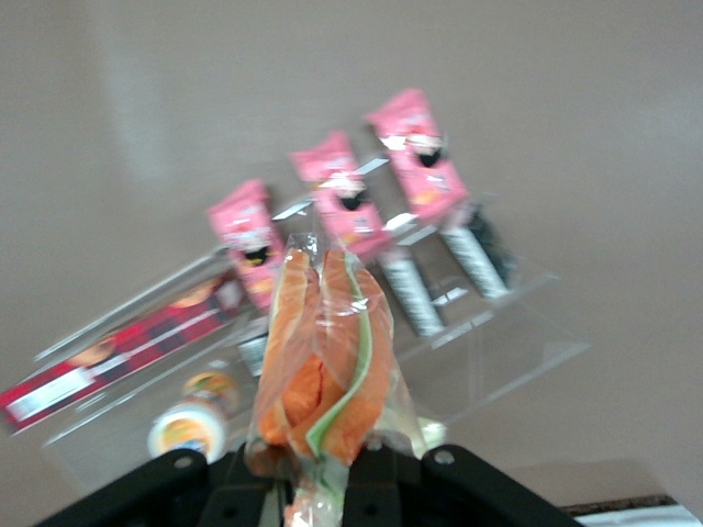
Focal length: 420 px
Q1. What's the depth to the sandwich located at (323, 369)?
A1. About 132 millimeters.

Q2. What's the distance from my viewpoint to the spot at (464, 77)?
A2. About 475 millimeters.

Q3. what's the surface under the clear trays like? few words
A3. plain, smooth greyish-beige surface

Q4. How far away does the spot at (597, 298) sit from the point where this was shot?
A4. About 529 millimeters.

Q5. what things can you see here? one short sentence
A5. A wrapped sandwich or roll held by a black gripper, three pink packets, a long red package and a small container with a white end, around clear plastic trays.

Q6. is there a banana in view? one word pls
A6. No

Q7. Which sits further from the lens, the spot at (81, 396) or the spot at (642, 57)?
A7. The spot at (642, 57).

